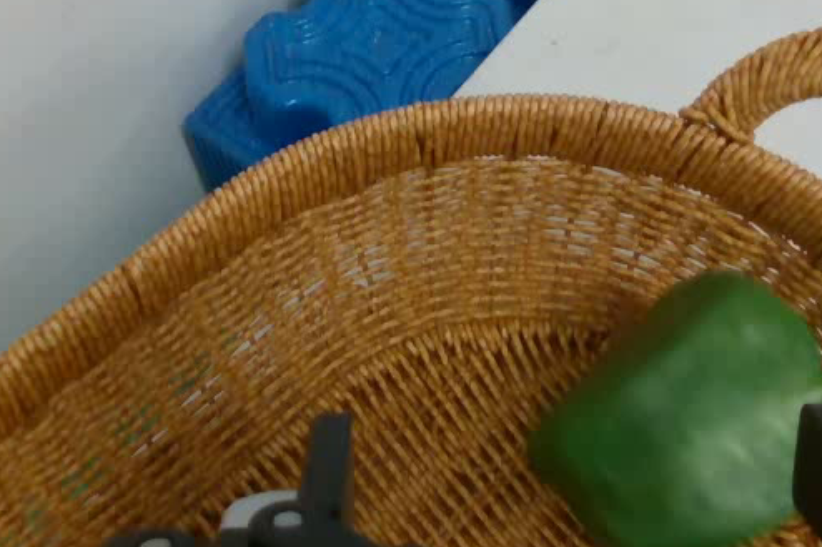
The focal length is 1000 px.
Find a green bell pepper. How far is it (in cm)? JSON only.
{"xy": [691, 421], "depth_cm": 25.7}
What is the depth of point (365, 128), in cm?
29.5
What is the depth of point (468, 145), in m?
0.307
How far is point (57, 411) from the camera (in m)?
0.284
